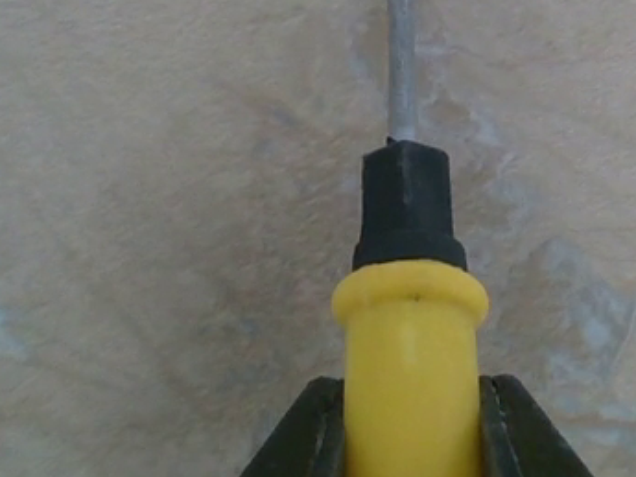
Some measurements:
1. the camera and the yellow-handled screwdriver seen at (404, 330) more than 0.1 metres apart?
No.
2. Can you tell me which is farther away, the point at (448, 216) or the point at (520, 435)?
The point at (448, 216).
3. From where this photo was taken, how far away is the point at (373, 116) (m)? Roughly is fine.
0.12 metres.
4. How far does the camera sit from the point at (507, 131) (m)? Roughly is fine.
0.12 metres.
5. What depth would a depth sensor at the camera report for the point at (65, 383) (m)? Roughly is fine.
0.11 metres.
